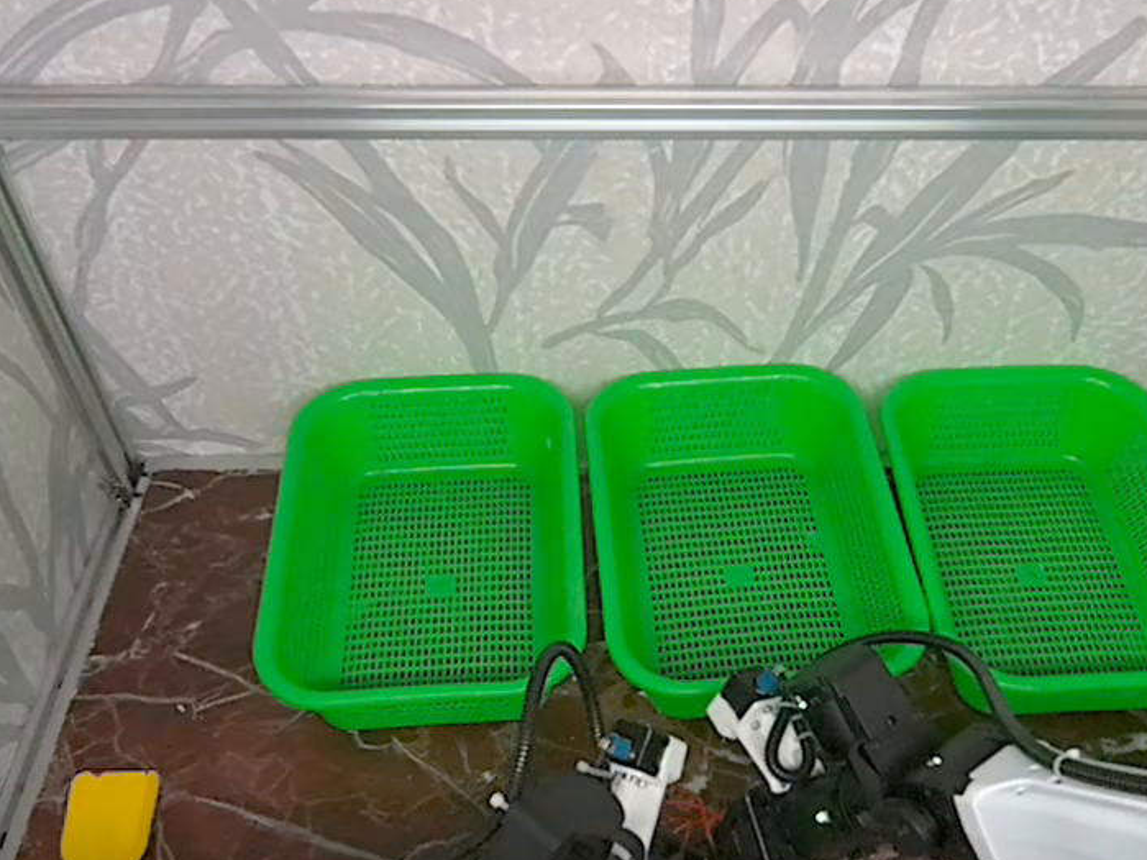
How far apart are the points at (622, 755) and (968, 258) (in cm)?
59.9
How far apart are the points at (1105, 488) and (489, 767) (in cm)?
66.4
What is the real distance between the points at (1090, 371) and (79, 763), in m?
0.998
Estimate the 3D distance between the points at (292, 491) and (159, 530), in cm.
19.2
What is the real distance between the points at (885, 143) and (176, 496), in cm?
75.8
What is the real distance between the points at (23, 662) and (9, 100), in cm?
48.2
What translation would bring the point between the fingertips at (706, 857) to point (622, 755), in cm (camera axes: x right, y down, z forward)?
-6.0, -9.0, -9.7
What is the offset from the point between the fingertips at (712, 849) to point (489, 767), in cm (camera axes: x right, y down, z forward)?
-18.3, -4.5, 10.7
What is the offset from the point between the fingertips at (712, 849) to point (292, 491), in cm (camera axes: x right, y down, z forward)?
-36.9, -28.2, 17.5
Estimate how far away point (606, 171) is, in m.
1.030
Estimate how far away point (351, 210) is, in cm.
105.2
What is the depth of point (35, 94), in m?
0.957
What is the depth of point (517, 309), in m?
1.143
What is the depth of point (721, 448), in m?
1.240
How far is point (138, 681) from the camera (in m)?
1.073
